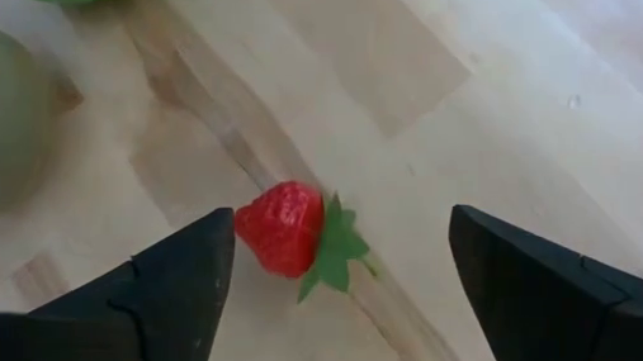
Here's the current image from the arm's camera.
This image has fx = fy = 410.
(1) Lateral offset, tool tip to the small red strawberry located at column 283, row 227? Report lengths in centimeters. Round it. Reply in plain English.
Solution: I need to move sideways to line up with the small red strawberry located at column 283, row 227, and the move is 2 cm left.
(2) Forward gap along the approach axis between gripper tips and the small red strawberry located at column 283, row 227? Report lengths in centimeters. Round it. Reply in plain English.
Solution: The fingertips would come level with the small red strawberry located at column 283, row 227 after a forward move of 2 cm.
